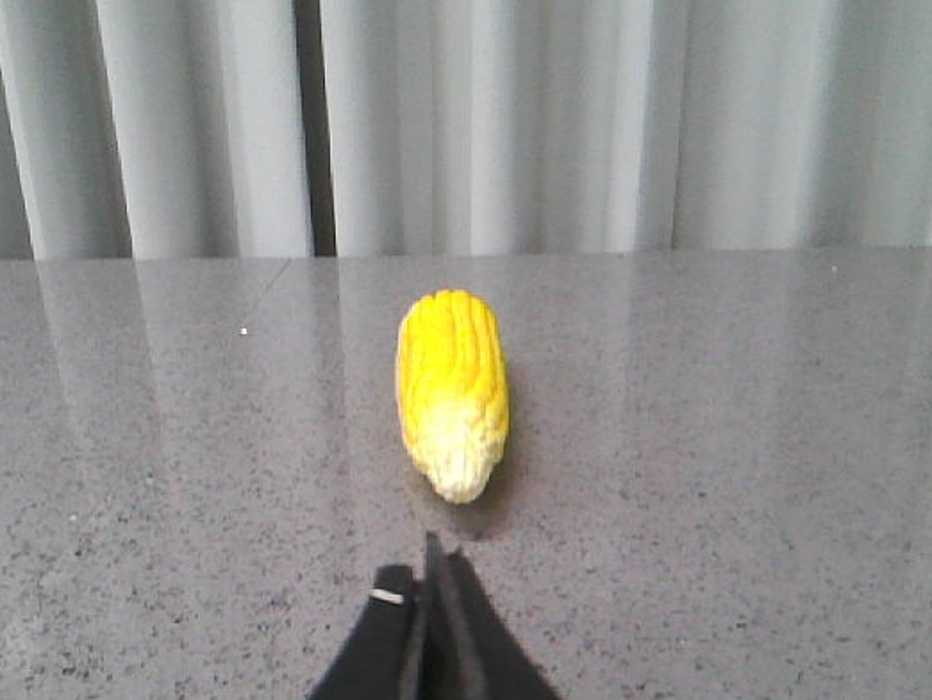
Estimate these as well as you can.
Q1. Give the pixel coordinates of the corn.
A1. (452, 391)

